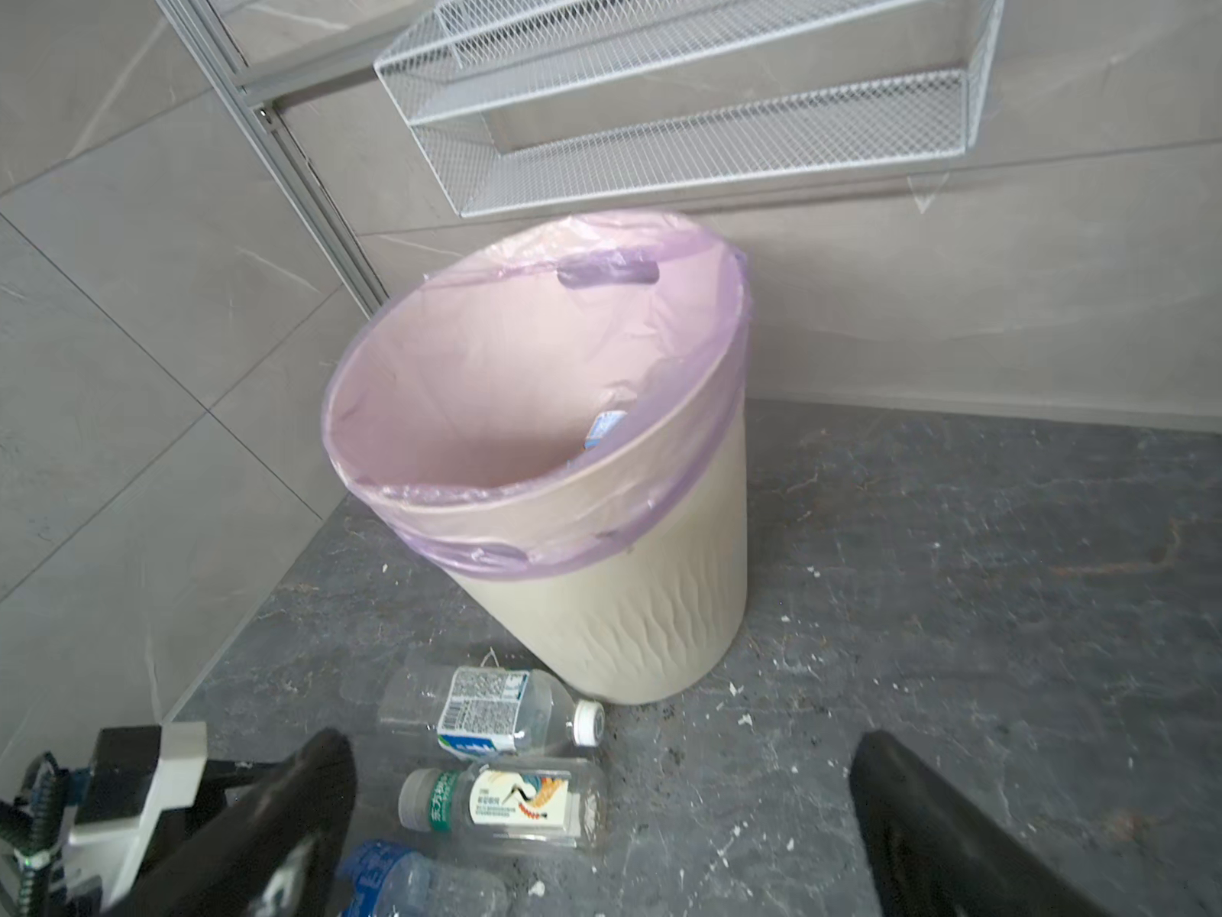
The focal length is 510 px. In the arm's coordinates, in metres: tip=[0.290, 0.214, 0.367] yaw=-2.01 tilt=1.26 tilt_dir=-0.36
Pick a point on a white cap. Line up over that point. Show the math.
White cap: at (588, 724)
Where the gripper would land: below the picture
Offset right in the picture ≈ -0.092 m
Offset up in the picture ≈ 0.117 m
Picture right, in the arm's axes = (cos(yaw), sin(yaw)) = (cos(-2.01), sin(-2.01)) = (-0.425, -0.905)
Picture up, in the arm's axes = (-sin(yaw), cos(yaw)) = (0.905, -0.425)
Move = offset right * picture right + offset up * picture up = -0.092 * (-0.425, -0.905) + 0.117 * (0.905, -0.425) = (0.145, 0.034) m
Goal = tip + move = (0.290, 0.214) + (0.145, 0.034) = (0.435, 0.248) m
Distance to move = sqrt(0.145^2 + 0.034^2) = 0.149 m
Already lined up (within 0.02 m)? 0.149 >= 0.02, so no
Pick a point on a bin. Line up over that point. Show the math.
Bin: at (588, 319)
Where the gripper would land: below the picture
Offset right in the picture ≈ -0.041 m
Offset up in the picture ≈ 0.361 m
Picture right, in the arm's axes = (cos(yaw), sin(yaw)) = (cos(-2.01), sin(-2.01)) = (-0.425, -0.905)
Picture up, in the arm's axes = (-sin(yaw), cos(yaw)) = (0.905, -0.425)
Move = offset right * picture right + offset up * picture up = -0.041 * (-0.425, -0.905) + 0.361 * (0.905, -0.425) = (0.344, -0.116) m
Goal = tip + move = (0.290, 0.214) + (0.344, -0.116) = (0.634, 0.098) m
Distance to move = sqrt(0.344^2 + (-0.116)^2) = 0.363 m
Already lined up (within 0.02 m)? 0.363 >= 0.02, so no
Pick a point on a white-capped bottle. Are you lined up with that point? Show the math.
White-capped bottle: at (486, 711)
Where the gripper would land: below the picture
Offset right in the picture ≈ -0.173 m
Offset up in the picture ≈ 0.128 m
Picture right, in the arm's axes = (cos(yaw), sin(yaw)) = (cos(-2.01), sin(-2.01)) = (-0.425, -0.905)
Picture up, in the arm's axes = (-sin(yaw), cos(yaw)) = (0.905, -0.425)
Move = offset right * picture right + offset up * picture up = -0.173 * (-0.425, -0.905) + 0.128 * (0.905, -0.425) = (0.189, 0.102) m
Goal = tip + move = (0.290, 0.214) + (0.189, 0.102) = (0.479, 0.316) m
Distance to move = sqrt(0.189^2 + 0.102^2) = 0.215 m
Lined up (within 0.02 m)? 0.215 >= 0.02, so no
